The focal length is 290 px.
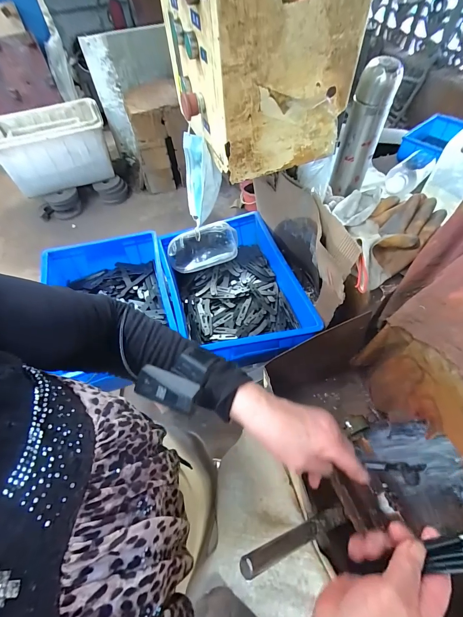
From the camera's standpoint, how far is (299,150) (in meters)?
0.480

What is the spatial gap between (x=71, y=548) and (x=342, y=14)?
0.583 meters

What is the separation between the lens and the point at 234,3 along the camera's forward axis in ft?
1.059

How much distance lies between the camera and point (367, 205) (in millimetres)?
561

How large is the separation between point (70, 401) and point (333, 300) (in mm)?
532

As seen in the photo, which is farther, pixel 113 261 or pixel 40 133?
pixel 40 133

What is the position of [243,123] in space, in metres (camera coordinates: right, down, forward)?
(0.017, -0.262, 0.417)

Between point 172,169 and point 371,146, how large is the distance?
168.8 cm

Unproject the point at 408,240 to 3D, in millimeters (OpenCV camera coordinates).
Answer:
(299, -114, 497)

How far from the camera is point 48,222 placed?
85.46 inches

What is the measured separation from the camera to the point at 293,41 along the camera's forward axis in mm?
363

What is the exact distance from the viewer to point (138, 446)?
0.239m

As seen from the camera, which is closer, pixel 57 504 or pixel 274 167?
pixel 57 504

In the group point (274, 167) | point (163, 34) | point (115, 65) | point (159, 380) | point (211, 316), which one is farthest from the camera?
point (115, 65)

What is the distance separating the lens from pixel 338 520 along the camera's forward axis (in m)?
0.392

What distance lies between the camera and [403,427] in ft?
1.656

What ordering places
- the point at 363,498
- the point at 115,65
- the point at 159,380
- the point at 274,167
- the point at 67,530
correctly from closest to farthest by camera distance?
1. the point at 67,530
2. the point at 159,380
3. the point at 363,498
4. the point at 274,167
5. the point at 115,65

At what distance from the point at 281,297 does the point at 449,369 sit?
411 millimetres

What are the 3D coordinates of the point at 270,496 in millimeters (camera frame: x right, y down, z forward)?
(66, 319, 502)

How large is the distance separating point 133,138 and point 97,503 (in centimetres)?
230.0

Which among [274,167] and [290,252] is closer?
[274,167]

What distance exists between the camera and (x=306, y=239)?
685 millimetres

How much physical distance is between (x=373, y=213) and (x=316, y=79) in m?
0.251
